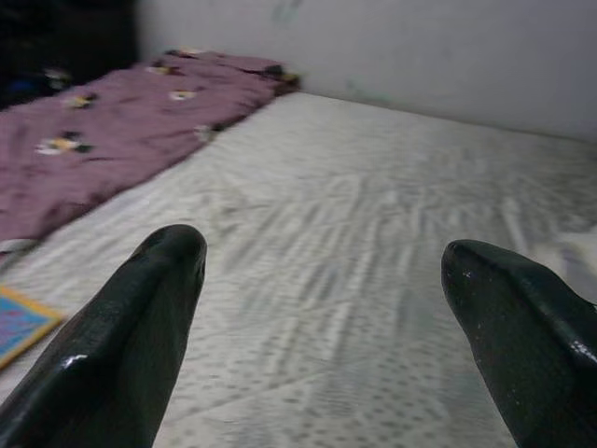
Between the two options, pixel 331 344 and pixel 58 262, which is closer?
pixel 331 344

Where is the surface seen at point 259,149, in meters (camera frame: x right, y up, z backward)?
(-0.108, 0.195, -1.030)

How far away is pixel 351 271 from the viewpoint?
648mm

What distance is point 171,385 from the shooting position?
0.081m

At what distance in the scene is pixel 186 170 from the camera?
0.910 metres

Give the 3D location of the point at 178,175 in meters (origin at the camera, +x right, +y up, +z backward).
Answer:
(-0.284, 0.109, -0.891)

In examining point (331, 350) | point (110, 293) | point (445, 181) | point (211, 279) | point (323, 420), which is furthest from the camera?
point (445, 181)

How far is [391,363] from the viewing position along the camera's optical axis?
50.3 centimetres

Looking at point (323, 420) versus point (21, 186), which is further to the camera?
point (21, 186)

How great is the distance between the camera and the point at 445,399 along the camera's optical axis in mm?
466

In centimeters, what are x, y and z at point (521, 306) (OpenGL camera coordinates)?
(4.1, -1.6, -6.9)

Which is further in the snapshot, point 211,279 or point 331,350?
point 211,279

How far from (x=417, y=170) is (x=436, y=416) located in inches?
26.37

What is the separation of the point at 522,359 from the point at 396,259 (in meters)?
0.631

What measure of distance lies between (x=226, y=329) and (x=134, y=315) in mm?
493

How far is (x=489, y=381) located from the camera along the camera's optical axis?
80mm

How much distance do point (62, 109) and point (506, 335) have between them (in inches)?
53.48

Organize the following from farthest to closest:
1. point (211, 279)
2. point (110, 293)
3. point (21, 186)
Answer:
1. point (21, 186)
2. point (211, 279)
3. point (110, 293)

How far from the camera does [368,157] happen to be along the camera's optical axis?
1034 millimetres

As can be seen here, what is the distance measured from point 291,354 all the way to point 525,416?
0.461 m

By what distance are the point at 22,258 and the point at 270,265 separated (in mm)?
411

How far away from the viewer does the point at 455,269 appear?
9.6cm

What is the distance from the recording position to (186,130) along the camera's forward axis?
40.79 inches
